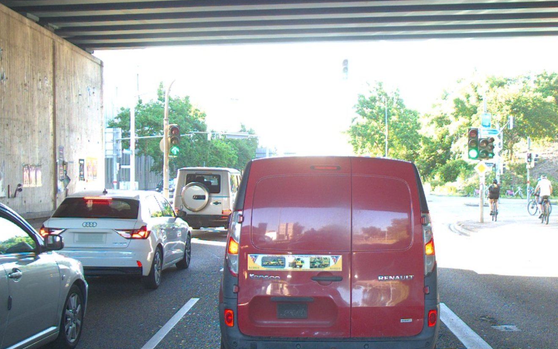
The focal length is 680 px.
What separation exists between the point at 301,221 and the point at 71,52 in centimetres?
1434

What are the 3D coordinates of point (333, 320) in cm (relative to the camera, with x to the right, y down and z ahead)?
(40, 102, 496)

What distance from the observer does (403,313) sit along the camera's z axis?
5.04 metres

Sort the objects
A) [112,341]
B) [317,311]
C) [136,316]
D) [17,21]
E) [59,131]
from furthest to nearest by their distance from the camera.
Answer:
[59,131] → [17,21] → [136,316] → [112,341] → [317,311]

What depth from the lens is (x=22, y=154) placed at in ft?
49.3

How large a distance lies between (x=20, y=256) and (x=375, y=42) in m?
14.6

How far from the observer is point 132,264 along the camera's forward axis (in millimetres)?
9812

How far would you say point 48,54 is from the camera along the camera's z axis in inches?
650

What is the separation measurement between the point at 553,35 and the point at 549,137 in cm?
5870

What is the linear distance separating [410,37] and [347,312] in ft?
48.0

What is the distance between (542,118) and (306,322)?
67854mm

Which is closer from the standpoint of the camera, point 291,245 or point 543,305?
point 291,245

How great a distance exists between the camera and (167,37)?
18.9 meters

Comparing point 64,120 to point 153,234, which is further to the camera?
point 64,120

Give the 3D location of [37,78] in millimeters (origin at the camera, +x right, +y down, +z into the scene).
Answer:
(-5373, -2036, 15776)

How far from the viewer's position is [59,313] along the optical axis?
20.1 feet

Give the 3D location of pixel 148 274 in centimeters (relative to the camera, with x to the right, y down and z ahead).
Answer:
(-186, 136, 998)

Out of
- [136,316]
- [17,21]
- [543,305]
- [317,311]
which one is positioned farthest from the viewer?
[17,21]

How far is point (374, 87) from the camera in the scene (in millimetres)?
74644

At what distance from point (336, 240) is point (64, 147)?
13589 mm

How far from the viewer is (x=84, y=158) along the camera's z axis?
18.8 metres

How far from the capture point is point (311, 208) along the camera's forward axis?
5099 millimetres

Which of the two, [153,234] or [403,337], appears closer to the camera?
[403,337]
